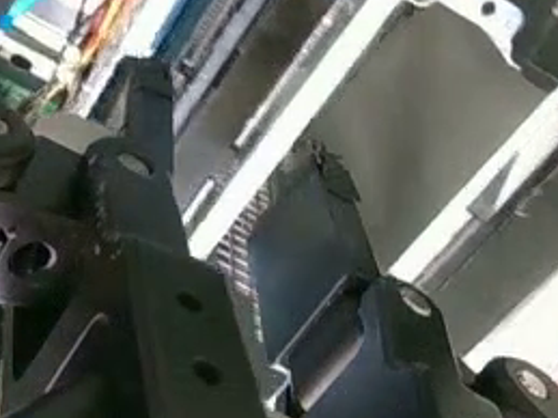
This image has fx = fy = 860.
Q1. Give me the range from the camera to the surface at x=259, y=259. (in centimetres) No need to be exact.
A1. 15 centimetres

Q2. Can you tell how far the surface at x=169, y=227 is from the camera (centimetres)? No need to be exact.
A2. 11 centimetres

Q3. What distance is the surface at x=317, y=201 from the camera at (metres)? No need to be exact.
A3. 0.15 metres

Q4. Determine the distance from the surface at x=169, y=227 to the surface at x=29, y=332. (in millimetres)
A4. 22 millimetres

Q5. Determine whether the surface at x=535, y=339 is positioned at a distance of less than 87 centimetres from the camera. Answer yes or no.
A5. yes

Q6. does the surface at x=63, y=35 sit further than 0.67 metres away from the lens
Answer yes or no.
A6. no

